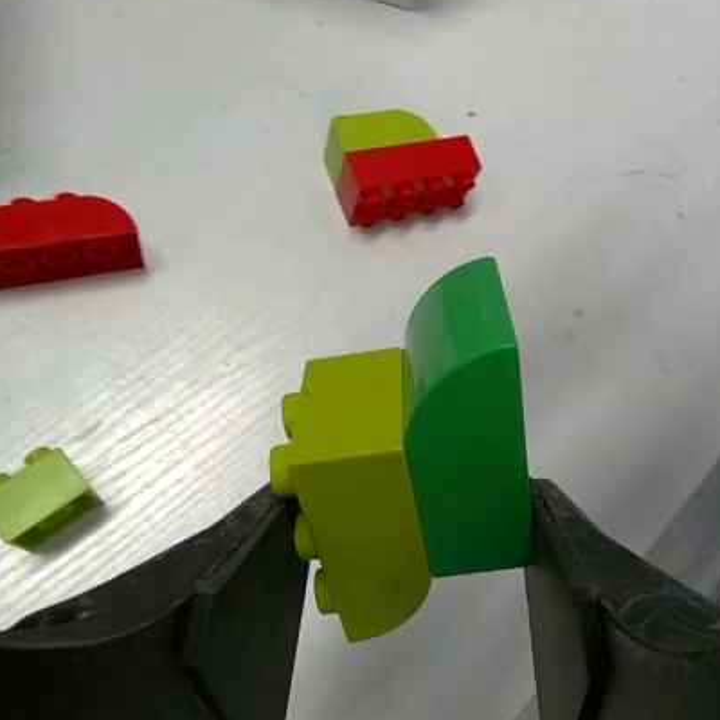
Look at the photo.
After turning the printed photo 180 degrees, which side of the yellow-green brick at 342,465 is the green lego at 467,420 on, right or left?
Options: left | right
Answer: left
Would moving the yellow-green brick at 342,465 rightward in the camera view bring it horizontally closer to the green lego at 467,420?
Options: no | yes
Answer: yes
